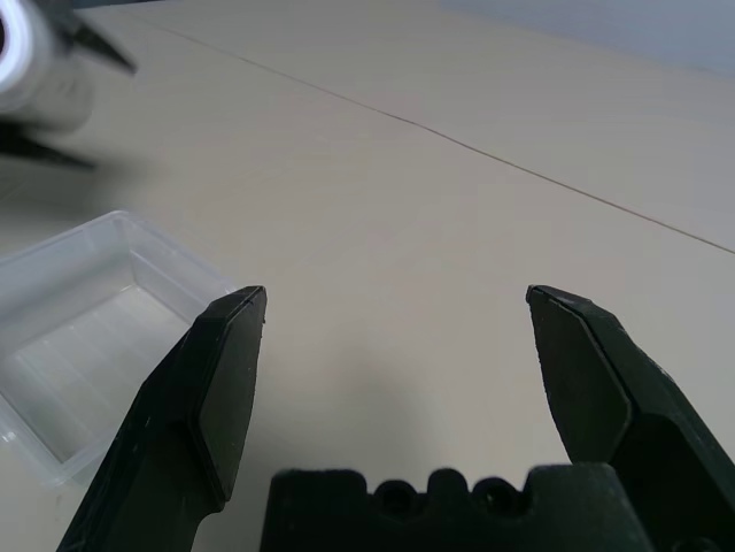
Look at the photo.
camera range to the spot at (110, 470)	6.8 cm
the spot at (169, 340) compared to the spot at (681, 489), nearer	The spot at (681, 489)
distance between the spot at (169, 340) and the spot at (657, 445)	23.1 cm
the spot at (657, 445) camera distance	7.6 cm
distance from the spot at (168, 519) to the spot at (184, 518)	0.6 cm
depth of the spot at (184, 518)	7.9 cm
